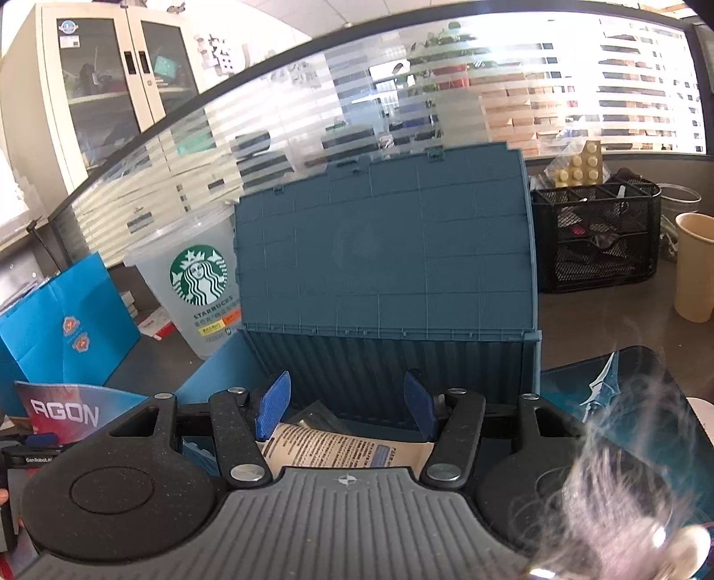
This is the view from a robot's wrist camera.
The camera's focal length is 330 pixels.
Query: What distance is the point at (374, 385) from the camera at in millimeters? Reply in plain English.
Result: Roughly 220 millimetres.
Query: Estimate the camera's range to the point at (285, 428). Use millimeters. Reply in plain English.
Result: The point at (285, 428) sits about 178 millimetres away.
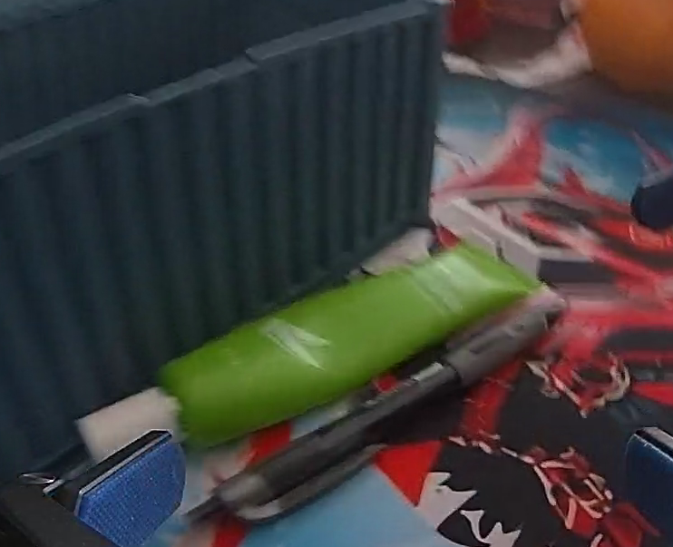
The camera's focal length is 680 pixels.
Query: What distance is the point at (199, 498) from the camera at in millimeters? Reply in plain English.
Result: Roughly 171 millimetres.
Query: Estimate the camera's range to the point at (43, 503). Use millimeters. Reply in plain English.
Result: The point at (43, 503) sits about 88 millimetres away.
